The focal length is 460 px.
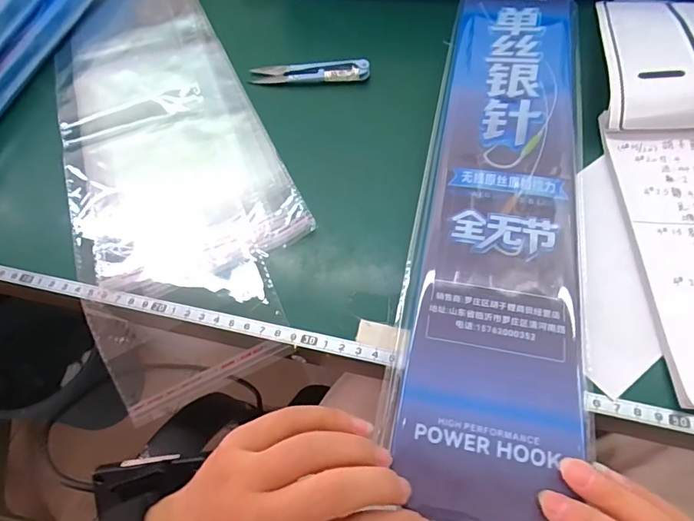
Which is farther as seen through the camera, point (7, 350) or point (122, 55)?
point (7, 350)

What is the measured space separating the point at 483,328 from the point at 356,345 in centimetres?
7.2

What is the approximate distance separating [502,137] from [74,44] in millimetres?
414

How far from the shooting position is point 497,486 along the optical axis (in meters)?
0.208

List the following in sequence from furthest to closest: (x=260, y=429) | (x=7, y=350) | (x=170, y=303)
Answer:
1. (x=7, y=350)
2. (x=170, y=303)
3. (x=260, y=429)

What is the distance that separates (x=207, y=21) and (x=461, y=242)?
13.90 inches

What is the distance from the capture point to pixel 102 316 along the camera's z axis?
29.5 centimetres

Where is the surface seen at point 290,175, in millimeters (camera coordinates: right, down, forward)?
(-41, -62, 336)

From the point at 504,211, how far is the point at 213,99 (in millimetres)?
258

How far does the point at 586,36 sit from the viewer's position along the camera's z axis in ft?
1.305

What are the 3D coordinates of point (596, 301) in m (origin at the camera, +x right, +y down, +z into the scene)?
(0.143, 0.023, 0.264)

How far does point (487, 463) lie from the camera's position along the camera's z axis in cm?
21.4

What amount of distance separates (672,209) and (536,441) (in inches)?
7.62

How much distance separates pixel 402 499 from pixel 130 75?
401 millimetres

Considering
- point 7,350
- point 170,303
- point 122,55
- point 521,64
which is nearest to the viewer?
point 170,303

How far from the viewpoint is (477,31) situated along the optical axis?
0.385m

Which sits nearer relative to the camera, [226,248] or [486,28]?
[226,248]

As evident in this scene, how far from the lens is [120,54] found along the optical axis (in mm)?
419

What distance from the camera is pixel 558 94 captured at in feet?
1.116

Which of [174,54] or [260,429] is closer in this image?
[260,429]

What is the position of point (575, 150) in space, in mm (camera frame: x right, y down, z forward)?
(155, -74, 313)

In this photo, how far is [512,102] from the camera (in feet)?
1.106

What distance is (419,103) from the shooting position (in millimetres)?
390
